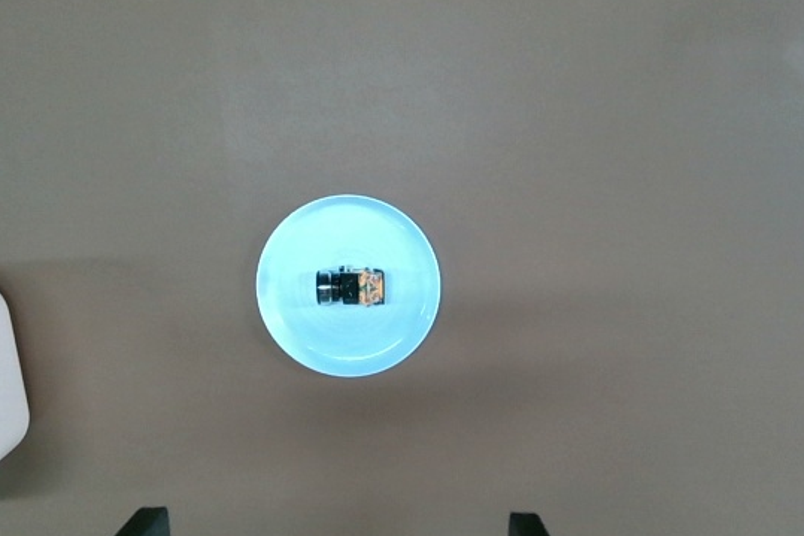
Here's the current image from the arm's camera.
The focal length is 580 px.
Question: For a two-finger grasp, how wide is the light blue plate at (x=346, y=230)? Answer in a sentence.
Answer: Side to side, the width of the light blue plate at (x=346, y=230) is about 0.184 m.

